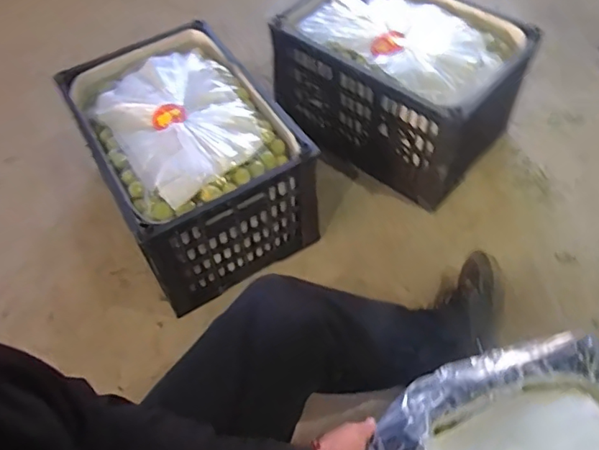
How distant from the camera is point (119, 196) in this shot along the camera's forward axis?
0.948m

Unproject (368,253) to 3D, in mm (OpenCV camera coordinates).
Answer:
(150, 62, 1190)

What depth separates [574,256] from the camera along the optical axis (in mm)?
1187

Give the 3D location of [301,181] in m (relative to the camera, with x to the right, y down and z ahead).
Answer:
(0.004, -0.086, 1.062)

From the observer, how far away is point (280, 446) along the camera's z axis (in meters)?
0.594

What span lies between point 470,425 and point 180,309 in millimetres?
607

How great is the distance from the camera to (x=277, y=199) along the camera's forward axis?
40.12 inches

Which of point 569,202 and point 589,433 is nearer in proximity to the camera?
point 589,433

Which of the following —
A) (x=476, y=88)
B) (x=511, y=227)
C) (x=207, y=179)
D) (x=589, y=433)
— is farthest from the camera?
(x=511, y=227)

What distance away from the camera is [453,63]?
1.125 m

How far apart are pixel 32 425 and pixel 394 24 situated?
1.120 metres

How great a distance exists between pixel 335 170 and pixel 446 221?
0.941 feet

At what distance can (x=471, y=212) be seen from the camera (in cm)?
122.1

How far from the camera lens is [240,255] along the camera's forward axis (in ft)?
3.596

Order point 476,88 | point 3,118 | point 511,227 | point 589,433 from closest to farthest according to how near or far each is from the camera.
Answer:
point 589,433, point 476,88, point 511,227, point 3,118

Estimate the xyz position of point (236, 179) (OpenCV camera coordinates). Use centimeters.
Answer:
(-11.3, -8.1, 97.0)

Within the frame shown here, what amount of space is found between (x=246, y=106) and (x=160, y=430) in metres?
0.703

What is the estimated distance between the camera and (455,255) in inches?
45.80

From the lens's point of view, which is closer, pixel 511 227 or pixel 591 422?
pixel 591 422

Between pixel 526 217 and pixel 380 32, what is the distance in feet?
1.725

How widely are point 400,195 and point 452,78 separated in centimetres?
29.2

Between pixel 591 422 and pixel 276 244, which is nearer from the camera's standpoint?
pixel 591 422

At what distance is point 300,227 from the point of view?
1175mm
